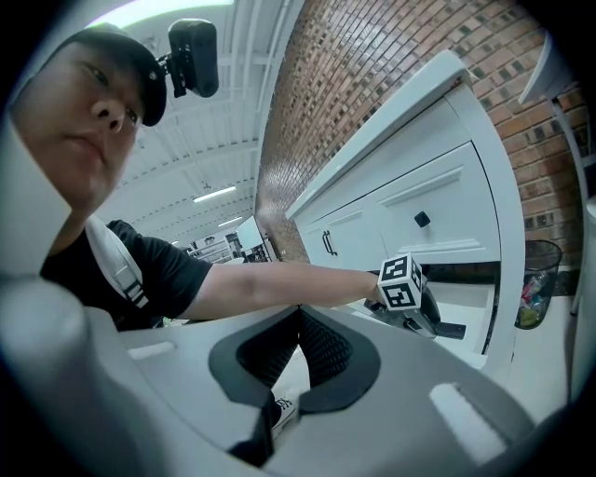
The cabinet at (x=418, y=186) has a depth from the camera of 24.2 cm.
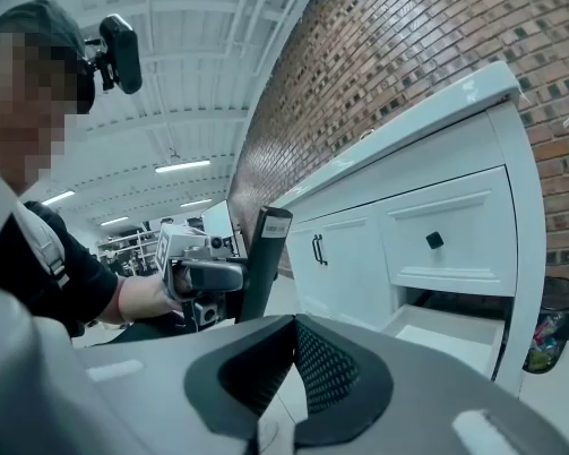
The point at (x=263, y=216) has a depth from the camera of 15.0 cm.
